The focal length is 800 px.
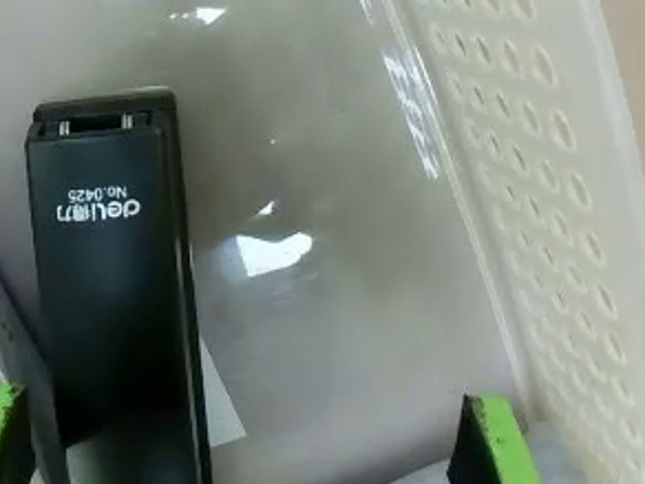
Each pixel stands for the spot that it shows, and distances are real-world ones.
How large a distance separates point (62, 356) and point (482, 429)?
0.300 feet

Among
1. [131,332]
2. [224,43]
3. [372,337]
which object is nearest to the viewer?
[131,332]

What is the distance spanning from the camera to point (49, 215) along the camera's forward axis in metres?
0.160

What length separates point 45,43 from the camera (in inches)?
7.26

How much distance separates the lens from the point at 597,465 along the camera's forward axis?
0.661 feet

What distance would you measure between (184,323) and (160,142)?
0.133 ft

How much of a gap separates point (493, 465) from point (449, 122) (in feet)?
0.355

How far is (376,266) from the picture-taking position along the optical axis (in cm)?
22.3

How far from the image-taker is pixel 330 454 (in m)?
0.243

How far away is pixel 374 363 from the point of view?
23.4 centimetres

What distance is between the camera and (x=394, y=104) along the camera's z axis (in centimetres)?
20.6

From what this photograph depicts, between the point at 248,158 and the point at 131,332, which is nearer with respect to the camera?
the point at 131,332

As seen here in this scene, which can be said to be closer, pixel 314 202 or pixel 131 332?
pixel 131 332

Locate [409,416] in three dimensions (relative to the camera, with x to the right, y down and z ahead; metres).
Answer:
(0.028, 0.054, 0.243)

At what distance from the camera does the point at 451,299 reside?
231 mm

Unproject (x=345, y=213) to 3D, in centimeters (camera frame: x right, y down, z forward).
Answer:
(0.6, -0.8, 21.5)

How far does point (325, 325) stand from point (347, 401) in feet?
0.088
